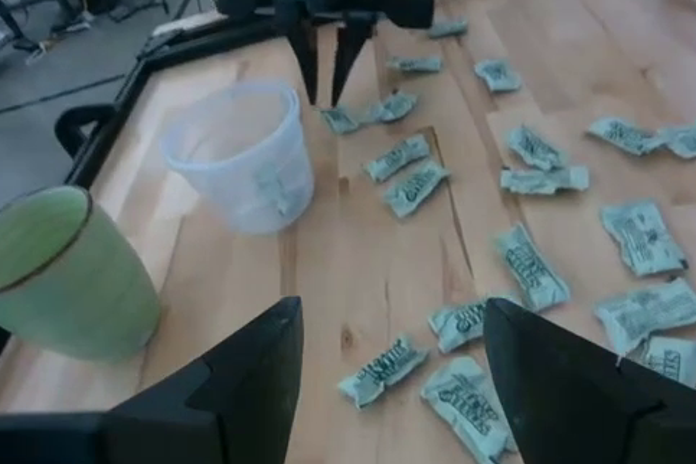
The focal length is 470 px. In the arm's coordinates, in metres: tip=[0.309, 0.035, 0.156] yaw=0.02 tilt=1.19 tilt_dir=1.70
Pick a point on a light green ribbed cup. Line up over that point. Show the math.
Light green ribbed cup: at (46, 270)
Where the gripper would land: below the picture
Error right in the picture: about -0.189 m
Error up in the picture: about 0.101 m
Picture right, in the arm's axes = (cos(yaw), sin(yaw)) = (cos(0.02), sin(0.02)) = (1.000, 0.020)
Picture up, in the arm's axes = (-sin(yaw), cos(yaw)) = (-0.020, 1.000)
Move = error right * picture right + error up * picture up = -0.189 * (1.000, 0.020) + 0.101 * (-0.020, 1.000) = (-0.191, 0.097) m
New position = tip + move = (0.309, 0.035) + (-0.191, 0.097) = (0.118, 0.132) m
Distance to move = sqrt((-0.191)^2 + 0.097^2) = 0.214 m
Lined up before the move (within 0.02 m)? 0.214 >= 0.02, so no
